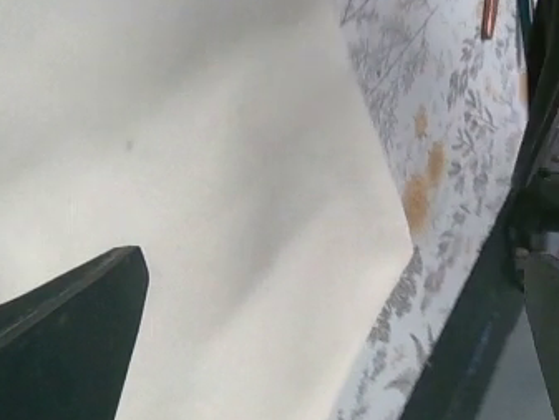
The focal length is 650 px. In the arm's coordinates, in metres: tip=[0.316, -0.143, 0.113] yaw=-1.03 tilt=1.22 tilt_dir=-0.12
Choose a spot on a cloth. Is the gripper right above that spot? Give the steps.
Cloth: pixel (121, 72)
Spot straight below the gripper: (71, 238)
Offset right in the image ≈ 0.020 m
Offset up in the image ≈ 0.052 m
Image right, in the arm's axes = (cos(yaw), sin(yaw)) = (cos(-1.03), sin(-1.03)) = (0.515, -0.857)
Image up, in the arm's axes = (-sin(yaw), cos(yaw)) = (0.857, 0.515)
Move = offset right × image right + offset up × image up = 0.020 × (0.515, -0.857) + 0.052 × (0.857, 0.515) = (0.055, 0.010) m
New position = tip + move = (0.316, -0.143) + (0.055, 0.010) = (0.371, -0.133) m
Distance to move = √(0.055² + 0.010²) = 0.056 m
Lined up (within 0.02 m)? 0.056 ≥ 0.02, so no
